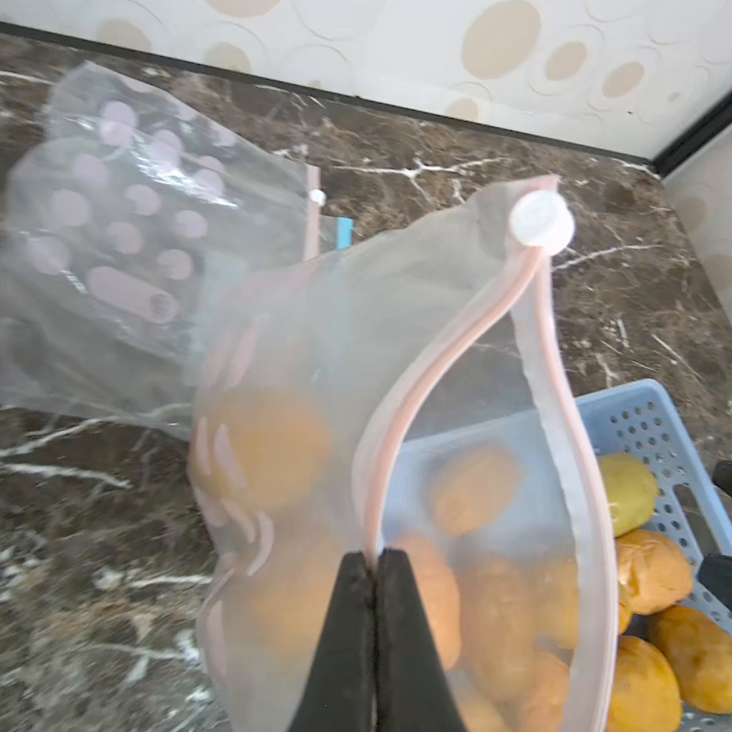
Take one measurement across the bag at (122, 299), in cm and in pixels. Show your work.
True size ~ 25.7 cm
Edge pixels: (65, 414), (213, 122)
Size in pixels = sqrt((213 - 65)**2 + (414 - 122)**2) = 327 px
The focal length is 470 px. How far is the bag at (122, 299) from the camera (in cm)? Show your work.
Distance from the camera = focal length * true size / size in pixels = 470 * 25.7 / 327 = 36.9 cm
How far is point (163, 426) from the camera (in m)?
0.368
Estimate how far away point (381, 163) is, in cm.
58.1
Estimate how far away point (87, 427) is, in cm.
35.1
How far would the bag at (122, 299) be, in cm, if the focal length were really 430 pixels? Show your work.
Distance from the camera = focal length * true size / size in pixels = 430 * 25.7 / 327 = 33.8 cm
